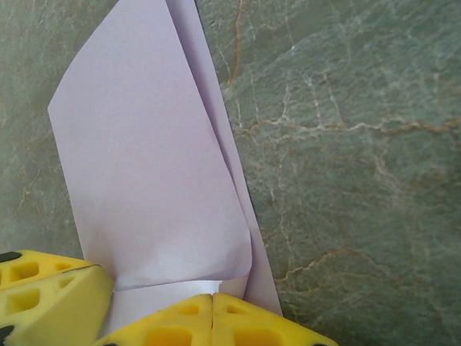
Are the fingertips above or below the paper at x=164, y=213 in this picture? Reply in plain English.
In the picture, the fingertips are below the paper at x=164, y=213.
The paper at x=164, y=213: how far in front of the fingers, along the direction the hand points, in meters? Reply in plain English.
The axial distance from the jaws to the paper at x=164, y=213 is 0.028 m.
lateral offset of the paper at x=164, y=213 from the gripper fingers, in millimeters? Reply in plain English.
To line the gripper up with the paper at x=164, y=213, it needs to move 18 mm left.
